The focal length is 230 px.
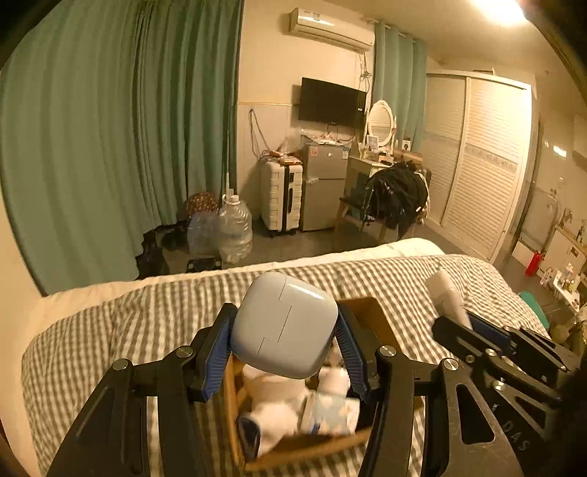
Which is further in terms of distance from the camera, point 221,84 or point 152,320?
point 221,84

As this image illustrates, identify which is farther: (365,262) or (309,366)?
(365,262)

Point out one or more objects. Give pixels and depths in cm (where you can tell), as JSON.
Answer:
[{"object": "checked bedcover", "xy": [110, 341]}, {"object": "white earbud case", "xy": [284, 325], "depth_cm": 9.6}, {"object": "cardboard box", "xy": [371, 316], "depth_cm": 31.6}, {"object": "pale patterned packet", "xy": [330, 411], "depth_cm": 22.1}]

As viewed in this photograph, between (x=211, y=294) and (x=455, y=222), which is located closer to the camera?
(x=211, y=294)

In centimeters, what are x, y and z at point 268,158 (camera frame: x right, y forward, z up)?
(-13.8, 184.6, 80.6)

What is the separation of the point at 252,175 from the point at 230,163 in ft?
0.80

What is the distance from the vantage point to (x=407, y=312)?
1.325 feet

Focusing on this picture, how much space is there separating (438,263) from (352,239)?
1468mm

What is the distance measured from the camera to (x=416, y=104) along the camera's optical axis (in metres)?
2.02

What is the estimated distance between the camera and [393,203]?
1.27 m

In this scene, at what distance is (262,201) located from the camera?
2.04 m

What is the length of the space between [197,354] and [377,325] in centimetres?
28.6

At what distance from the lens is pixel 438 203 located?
2285 millimetres

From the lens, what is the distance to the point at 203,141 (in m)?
1.86

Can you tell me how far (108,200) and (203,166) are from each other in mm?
1136

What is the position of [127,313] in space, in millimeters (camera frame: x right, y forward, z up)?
(-285, 328, -114)

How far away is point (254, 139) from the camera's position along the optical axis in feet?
6.21

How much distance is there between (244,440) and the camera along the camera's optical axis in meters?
0.17
